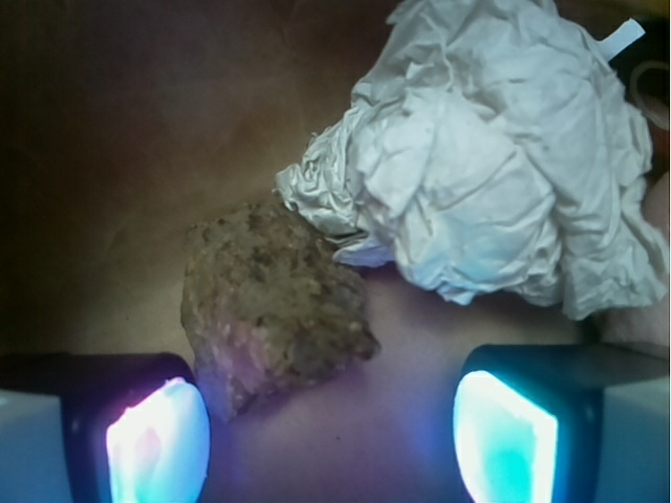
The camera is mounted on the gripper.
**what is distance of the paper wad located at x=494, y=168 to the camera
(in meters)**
About 0.040 m from the camera.

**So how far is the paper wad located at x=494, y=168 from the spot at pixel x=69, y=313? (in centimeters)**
Approximately 8.3 cm.

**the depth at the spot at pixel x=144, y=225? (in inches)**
It's roughly 2.9 in from the lens.

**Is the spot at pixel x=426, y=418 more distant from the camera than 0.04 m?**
yes

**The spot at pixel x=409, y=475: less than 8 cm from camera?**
yes

